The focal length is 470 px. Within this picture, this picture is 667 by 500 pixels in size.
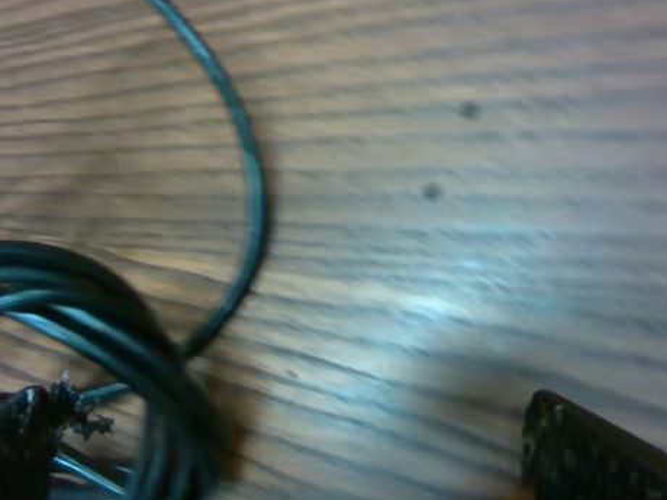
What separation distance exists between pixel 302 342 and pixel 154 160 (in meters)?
0.081

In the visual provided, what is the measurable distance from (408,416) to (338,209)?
5.8 centimetres

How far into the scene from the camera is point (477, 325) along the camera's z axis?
11.9 cm

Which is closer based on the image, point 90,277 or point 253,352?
point 90,277

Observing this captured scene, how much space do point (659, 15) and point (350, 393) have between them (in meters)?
0.127

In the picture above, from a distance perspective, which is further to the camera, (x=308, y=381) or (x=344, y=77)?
(x=344, y=77)

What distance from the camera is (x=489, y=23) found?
0.139m

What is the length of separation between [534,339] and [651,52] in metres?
0.081

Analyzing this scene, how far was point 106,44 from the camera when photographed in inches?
6.93

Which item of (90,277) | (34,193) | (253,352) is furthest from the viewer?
(34,193)

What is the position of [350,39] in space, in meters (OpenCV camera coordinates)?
(0.005, -0.067, 0.149)

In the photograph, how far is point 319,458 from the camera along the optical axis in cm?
11.9

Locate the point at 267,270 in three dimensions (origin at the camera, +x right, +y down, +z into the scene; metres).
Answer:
(-0.019, 0.006, 0.136)

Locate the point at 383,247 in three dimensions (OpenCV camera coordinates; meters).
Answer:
(0.013, -0.001, 0.130)

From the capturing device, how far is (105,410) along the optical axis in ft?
0.446

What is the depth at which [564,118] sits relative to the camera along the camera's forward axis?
0.127m

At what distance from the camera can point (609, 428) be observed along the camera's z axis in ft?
0.263

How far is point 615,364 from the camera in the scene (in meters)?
0.110

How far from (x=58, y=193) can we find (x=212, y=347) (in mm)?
86

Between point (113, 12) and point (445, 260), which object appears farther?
point (113, 12)

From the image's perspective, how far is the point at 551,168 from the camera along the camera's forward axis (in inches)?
4.90

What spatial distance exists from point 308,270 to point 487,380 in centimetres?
5.4

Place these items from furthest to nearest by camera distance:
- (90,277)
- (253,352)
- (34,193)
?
(34,193)
(253,352)
(90,277)
